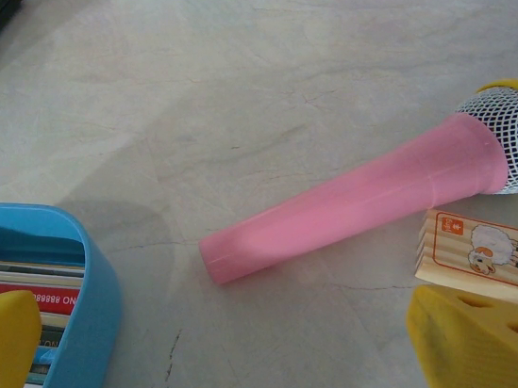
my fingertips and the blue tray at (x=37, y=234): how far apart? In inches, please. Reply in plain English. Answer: Around 4.7 in to the blue tray.
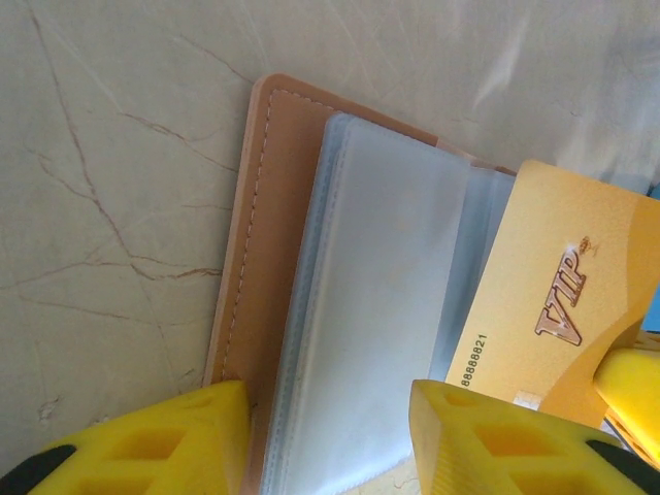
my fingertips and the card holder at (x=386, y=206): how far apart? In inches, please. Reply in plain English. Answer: Around 1.9 in to the card holder at (x=386, y=206).
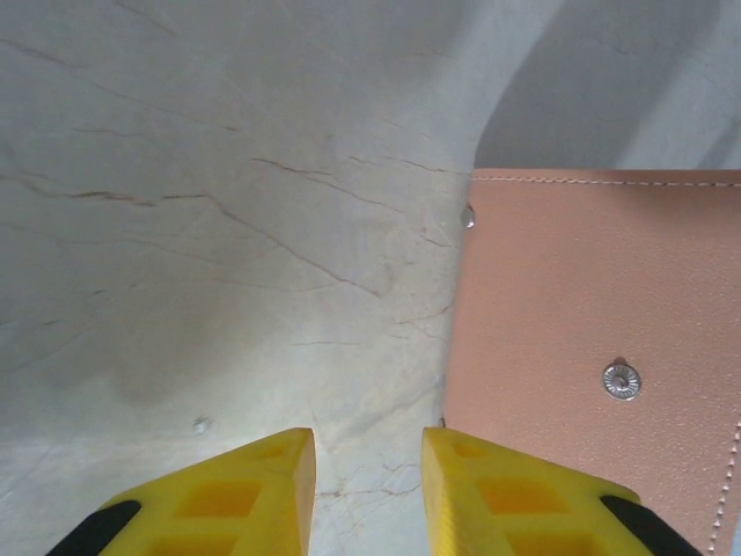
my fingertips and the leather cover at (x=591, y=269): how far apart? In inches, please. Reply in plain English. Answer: Around 2.9 in to the leather cover.
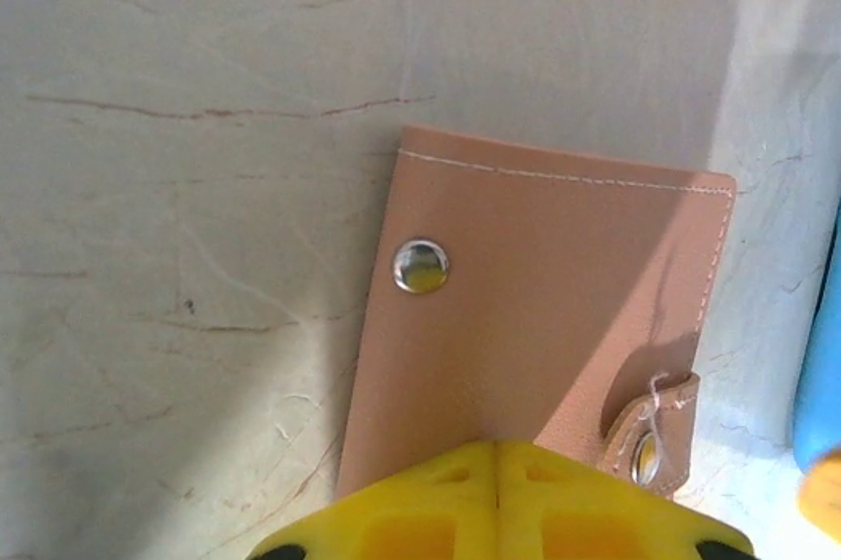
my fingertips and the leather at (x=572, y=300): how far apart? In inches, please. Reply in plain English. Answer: Around 1.1 in to the leather at (x=572, y=300).
